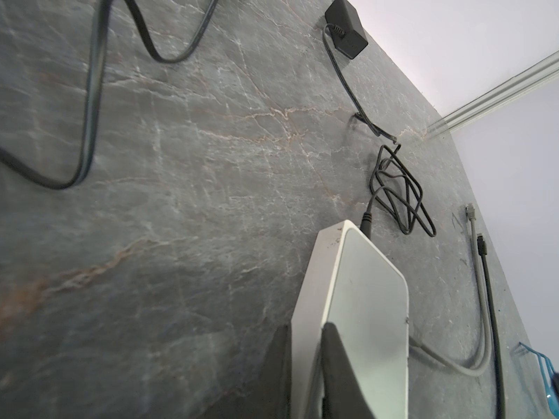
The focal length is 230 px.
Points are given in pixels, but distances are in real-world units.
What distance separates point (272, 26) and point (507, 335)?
0.501 metres

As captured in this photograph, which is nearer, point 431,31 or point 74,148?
point 74,148

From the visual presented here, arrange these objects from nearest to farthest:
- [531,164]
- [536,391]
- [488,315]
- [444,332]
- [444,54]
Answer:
[444,332]
[488,315]
[536,391]
[444,54]
[531,164]

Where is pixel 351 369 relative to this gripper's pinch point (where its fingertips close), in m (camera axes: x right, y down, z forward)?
(0.013, -0.006, -0.027)

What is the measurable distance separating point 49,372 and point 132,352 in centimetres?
1.8

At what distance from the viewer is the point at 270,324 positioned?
111mm

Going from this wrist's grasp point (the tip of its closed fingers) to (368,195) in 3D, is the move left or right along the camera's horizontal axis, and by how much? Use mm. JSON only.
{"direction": "right", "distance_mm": 72}

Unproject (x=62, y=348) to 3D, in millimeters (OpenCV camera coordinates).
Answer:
(-60, 36, 72)

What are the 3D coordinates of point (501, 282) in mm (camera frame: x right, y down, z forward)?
(431, 132, 419)

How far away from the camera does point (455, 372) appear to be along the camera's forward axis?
201mm

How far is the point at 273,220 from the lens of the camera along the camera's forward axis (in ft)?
0.430

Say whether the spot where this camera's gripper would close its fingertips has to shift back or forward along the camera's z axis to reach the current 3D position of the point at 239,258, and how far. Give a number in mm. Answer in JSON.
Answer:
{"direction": "forward", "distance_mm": 18}

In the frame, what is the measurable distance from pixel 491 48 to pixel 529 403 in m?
0.595

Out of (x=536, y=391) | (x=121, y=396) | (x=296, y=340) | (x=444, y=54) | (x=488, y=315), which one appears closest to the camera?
(x=121, y=396)

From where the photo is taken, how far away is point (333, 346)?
0.077 m

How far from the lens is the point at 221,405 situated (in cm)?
9.0

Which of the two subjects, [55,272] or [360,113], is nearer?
[55,272]

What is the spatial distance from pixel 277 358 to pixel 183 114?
10.7 cm

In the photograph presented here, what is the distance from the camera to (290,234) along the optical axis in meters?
0.135

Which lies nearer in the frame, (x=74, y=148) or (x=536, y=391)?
(x=74, y=148)

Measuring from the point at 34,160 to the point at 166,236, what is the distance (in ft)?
0.144

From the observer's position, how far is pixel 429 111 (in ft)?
1.578

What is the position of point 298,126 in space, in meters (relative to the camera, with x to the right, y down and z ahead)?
(0.015, -0.057, 0.172)

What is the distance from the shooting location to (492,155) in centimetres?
55.7

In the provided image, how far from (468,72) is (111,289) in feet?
2.344

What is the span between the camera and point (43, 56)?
9.2cm

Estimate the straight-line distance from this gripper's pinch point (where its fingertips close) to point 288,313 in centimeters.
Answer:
2.4
